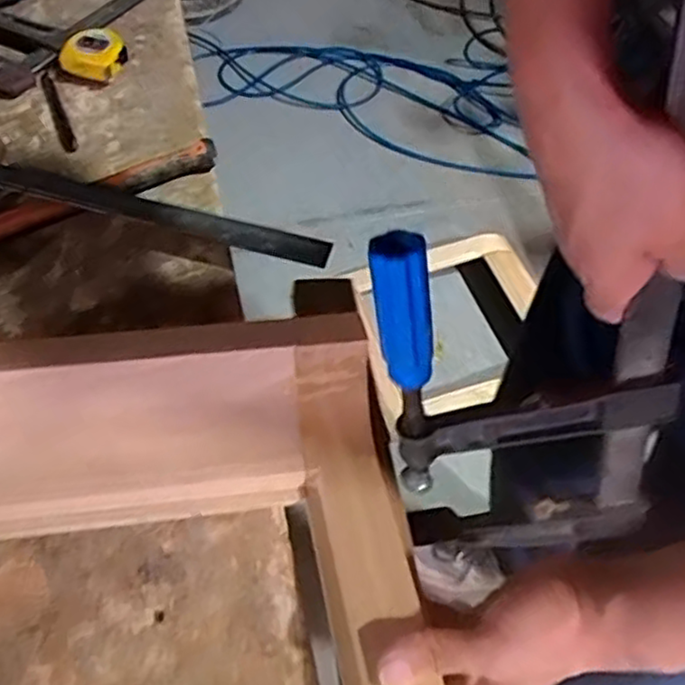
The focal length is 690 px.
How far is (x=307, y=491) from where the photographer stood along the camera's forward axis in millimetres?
490

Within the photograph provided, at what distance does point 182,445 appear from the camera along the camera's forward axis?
468 mm

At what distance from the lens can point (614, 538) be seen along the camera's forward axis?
1.800ft

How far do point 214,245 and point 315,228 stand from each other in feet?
3.41

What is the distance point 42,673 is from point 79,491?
0.10m

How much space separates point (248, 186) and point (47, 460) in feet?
4.28

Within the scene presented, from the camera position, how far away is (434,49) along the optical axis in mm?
2077

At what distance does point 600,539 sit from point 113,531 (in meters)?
0.34

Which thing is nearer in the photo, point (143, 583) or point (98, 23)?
point (143, 583)

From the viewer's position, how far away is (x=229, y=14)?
2.18 metres

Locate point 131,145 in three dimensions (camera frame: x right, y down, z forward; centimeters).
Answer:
(-22.0, -20.4, 67.2)

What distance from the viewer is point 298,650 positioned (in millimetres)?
443

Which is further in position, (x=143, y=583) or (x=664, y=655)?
(x=143, y=583)

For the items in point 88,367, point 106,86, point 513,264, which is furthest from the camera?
point 513,264

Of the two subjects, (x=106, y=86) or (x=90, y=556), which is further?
(x=106, y=86)

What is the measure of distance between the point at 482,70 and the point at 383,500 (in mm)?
1827

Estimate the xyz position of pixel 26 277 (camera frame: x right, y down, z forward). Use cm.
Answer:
(-27.7, -5.6, 56.8)

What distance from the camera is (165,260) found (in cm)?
59.3

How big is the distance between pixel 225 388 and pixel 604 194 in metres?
0.27

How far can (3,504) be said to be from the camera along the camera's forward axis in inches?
17.05

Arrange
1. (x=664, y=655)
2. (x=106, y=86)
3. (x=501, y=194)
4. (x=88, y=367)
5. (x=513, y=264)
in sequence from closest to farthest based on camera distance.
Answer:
(x=664, y=655) < (x=88, y=367) < (x=106, y=86) < (x=513, y=264) < (x=501, y=194)

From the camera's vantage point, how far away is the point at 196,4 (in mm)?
2146

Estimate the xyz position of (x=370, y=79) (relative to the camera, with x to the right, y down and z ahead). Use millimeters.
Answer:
(80, -786, 1988)
